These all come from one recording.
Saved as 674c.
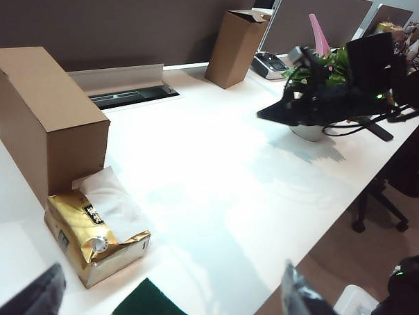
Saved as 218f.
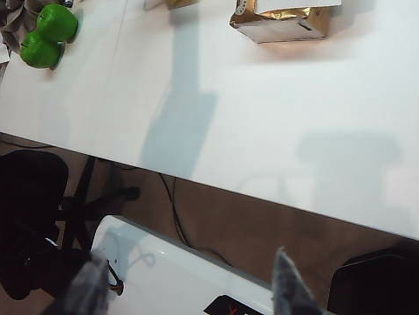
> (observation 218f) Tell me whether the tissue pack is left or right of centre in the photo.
right
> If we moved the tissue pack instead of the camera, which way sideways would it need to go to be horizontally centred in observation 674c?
right
